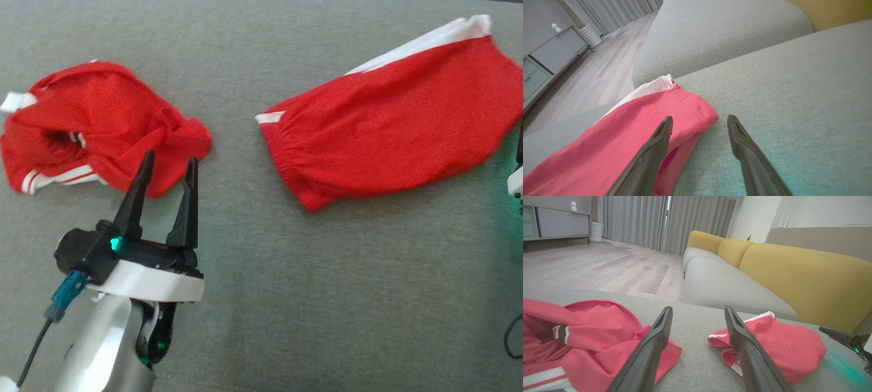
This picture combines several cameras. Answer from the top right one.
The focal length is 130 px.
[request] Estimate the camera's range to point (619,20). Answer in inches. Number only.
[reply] 113.5
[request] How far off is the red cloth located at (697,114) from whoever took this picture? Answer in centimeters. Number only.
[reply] 13.7
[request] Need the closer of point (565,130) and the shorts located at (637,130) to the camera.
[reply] shorts located at (637,130)
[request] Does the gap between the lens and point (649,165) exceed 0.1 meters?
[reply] No.
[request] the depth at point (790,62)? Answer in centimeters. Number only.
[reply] 18.2
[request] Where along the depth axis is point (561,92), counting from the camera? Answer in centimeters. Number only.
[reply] 160.0
